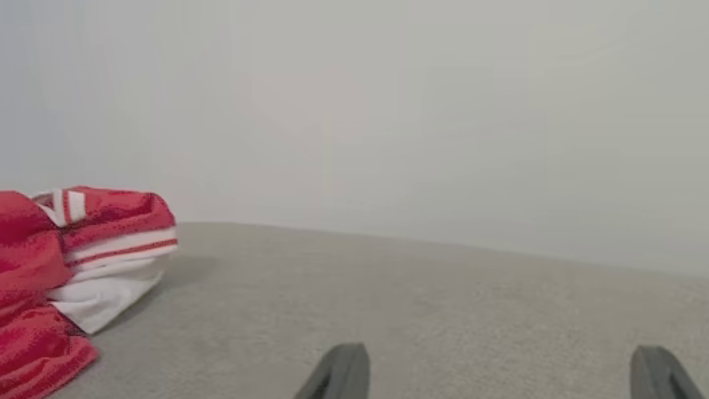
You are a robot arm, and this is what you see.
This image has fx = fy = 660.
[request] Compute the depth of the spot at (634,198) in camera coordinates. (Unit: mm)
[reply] 498
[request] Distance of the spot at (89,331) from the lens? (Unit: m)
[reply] 0.406
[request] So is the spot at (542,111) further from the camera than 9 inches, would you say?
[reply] yes
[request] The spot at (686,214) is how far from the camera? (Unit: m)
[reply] 0.477
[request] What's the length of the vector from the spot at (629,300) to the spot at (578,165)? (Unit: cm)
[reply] 22.7
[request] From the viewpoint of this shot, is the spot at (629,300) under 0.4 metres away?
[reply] yes
